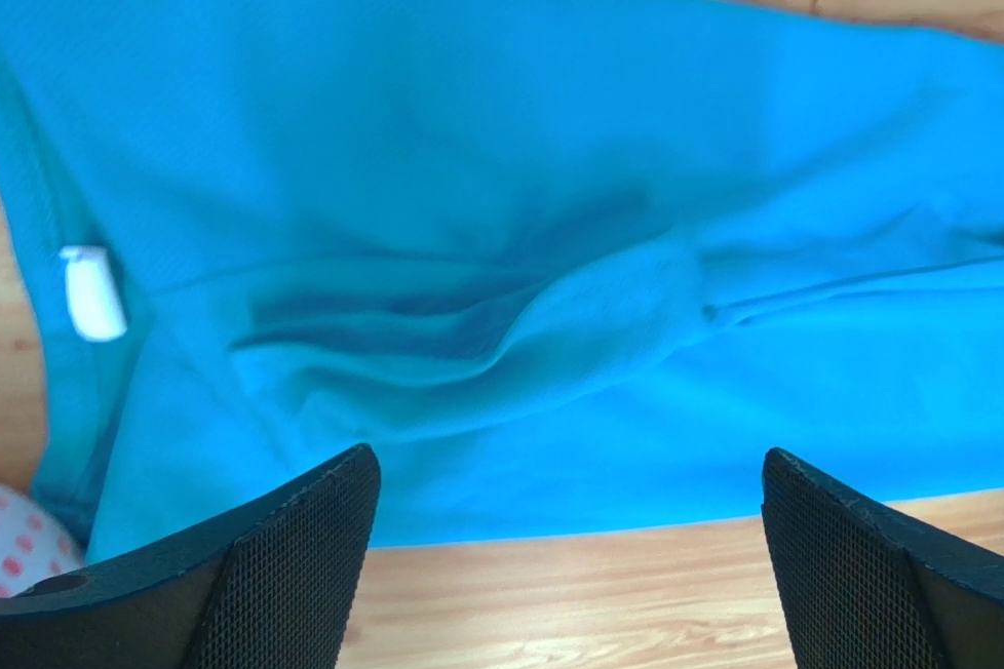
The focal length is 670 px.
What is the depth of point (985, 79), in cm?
24.6
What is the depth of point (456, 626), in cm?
29.6
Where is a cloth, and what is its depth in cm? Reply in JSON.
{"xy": [599, 263], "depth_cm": 22.4}
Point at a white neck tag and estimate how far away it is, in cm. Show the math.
Pixel: (93, 290)
Endpoints: (79, 245), (103, 341)
Size in the image = √((103 − 79)² + (341 − 245)²) = 99 px
Actual size ≈ 2.9 cm
Distance = focal length × actual size ÷ size in the image = 670 × 2.9 ÷ 99 = 19.6 cm
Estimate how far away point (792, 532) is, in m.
0.128
